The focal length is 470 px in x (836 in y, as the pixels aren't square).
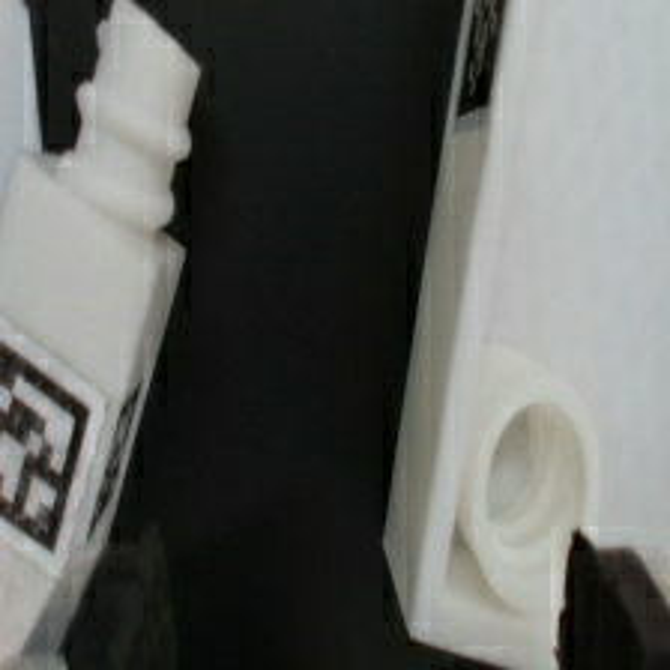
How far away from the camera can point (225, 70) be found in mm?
125

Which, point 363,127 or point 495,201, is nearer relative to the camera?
point 495,201

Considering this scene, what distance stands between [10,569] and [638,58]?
0.173 metres

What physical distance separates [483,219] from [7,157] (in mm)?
119

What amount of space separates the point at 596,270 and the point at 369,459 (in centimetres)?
7.2

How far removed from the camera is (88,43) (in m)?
0.121

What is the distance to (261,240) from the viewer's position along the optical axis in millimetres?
130

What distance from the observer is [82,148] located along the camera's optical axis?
0.343ft

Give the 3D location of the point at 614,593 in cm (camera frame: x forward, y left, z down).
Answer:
(7.2, -4.2, 2.3)

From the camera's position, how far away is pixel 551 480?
12.7 centimetres

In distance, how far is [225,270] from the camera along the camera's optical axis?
0.130 meters

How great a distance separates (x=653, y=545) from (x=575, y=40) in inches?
3.56

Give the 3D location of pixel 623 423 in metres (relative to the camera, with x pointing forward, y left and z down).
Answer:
(0.142, -0.085, 0.016)

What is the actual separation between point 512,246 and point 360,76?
50mm

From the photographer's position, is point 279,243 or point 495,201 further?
point 279,243

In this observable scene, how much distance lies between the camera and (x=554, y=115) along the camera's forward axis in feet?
0.432

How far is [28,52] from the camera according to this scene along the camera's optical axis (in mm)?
120

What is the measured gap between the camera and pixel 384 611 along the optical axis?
0.144 metres

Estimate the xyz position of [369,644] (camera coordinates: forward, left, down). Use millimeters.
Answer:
(144, -9, 54)

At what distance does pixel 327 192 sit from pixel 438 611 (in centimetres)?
6.7
